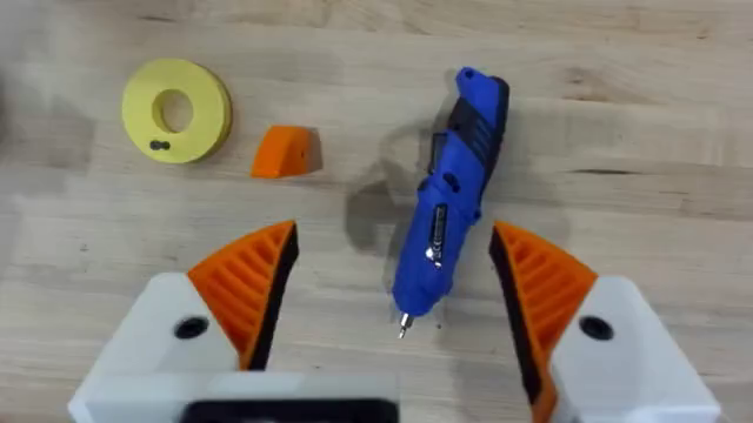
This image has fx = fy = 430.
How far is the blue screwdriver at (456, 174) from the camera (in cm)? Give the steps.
Real span ~ 20.0 cm
Edges: (416, 316), (485, 76)
Span in the image = sqrt((485 - 416)**2 + (316 - 76)**2) = 250 px
Depth = focal length * real span / span in the image = 430 * 20.0 / 250 = 34.4 cm
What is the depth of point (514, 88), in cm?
36.6
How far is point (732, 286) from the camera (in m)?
0.38
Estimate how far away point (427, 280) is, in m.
0.35
